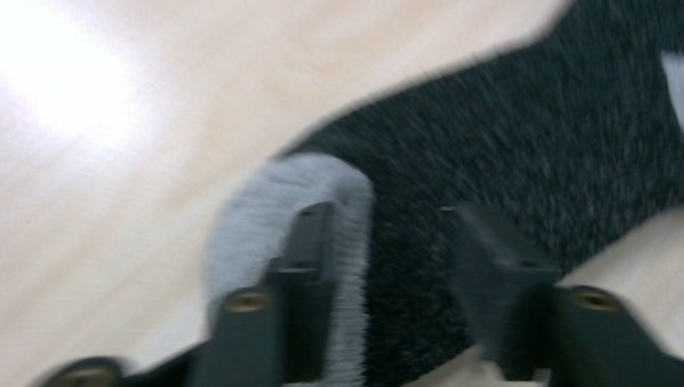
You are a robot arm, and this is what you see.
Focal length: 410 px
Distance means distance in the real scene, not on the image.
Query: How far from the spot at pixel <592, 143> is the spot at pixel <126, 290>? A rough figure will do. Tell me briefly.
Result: Roughly 163 mm.
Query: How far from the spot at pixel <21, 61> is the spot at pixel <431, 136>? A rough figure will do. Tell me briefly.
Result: Roughly 194 mm.
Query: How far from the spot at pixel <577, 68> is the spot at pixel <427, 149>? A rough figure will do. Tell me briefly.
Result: Roughly 77 mm.
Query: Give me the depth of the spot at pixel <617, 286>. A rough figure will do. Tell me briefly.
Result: Roughly 121 mm.
